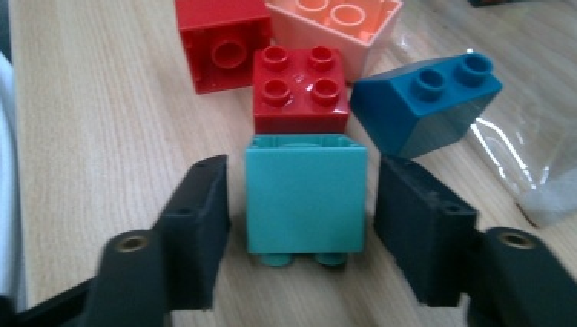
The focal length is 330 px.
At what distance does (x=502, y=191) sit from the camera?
117mm

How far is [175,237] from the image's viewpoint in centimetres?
6.3

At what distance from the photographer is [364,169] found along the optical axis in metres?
0.077

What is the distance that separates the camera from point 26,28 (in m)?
0.153

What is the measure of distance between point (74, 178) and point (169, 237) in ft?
0.240

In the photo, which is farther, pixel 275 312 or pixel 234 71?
pixel 234 71

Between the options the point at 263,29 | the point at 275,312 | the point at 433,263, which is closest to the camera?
the point at 433,263

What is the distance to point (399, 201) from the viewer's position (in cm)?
7.9

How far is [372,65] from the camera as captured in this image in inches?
5.47

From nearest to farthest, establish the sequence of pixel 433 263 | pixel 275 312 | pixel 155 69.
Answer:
pixel 433 263
pixel 275 312
pixel 155 69

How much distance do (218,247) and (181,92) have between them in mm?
81

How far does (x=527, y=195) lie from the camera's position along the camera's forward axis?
0.383ft

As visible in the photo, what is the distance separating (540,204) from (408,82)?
63 mm

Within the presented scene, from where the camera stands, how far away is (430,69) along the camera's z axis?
0.331 ft

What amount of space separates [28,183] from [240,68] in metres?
0.086

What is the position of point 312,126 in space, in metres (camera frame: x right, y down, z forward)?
(0.008, -0.012, 0.110)

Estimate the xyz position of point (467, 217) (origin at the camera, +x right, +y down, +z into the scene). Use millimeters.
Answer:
(34, 10, 65)

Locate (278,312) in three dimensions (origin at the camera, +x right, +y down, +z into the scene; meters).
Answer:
(-0.003, 0.042, 0.095)

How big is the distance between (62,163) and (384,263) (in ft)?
0.380

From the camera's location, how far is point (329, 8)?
13.9 centimetres

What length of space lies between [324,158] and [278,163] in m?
0.011

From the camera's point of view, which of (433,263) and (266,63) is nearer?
(433,263)
